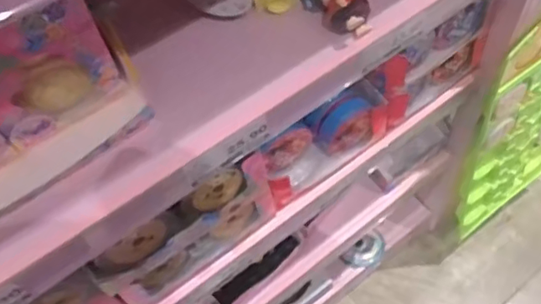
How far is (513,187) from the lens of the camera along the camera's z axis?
1332 mm

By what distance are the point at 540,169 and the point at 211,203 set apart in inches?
38.87

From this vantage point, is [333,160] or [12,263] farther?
[333,160]

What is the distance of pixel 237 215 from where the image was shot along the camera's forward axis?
77.0cm

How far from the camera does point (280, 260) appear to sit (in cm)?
105.4

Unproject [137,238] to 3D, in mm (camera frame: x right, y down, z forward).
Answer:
(-138, 91, 649)

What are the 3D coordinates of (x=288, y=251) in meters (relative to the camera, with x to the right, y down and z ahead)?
(0.035, 0.179, 1.056)

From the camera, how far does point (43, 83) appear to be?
0.525 meters

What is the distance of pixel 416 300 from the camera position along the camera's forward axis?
140.9cm

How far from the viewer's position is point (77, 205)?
0.540m

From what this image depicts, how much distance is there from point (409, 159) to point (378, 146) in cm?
30.6

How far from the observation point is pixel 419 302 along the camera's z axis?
1.404 meters

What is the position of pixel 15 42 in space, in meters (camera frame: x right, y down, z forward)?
(-0.192, -0.085, 0.469)

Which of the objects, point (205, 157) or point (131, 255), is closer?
point (205, 157)

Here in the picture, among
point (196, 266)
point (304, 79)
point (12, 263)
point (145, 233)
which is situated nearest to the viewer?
point (12, 263)

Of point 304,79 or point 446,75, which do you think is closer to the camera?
point 304,79

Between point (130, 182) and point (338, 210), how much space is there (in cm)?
61.6

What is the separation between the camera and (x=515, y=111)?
96.8 cm

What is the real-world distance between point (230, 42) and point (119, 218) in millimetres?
211

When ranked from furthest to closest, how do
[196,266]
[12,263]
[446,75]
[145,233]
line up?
[446,75], [196,266], [145,233], [12,263]

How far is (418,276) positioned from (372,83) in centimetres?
80.3

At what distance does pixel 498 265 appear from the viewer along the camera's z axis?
4.626 ft

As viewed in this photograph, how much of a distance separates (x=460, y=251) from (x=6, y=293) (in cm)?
115.8
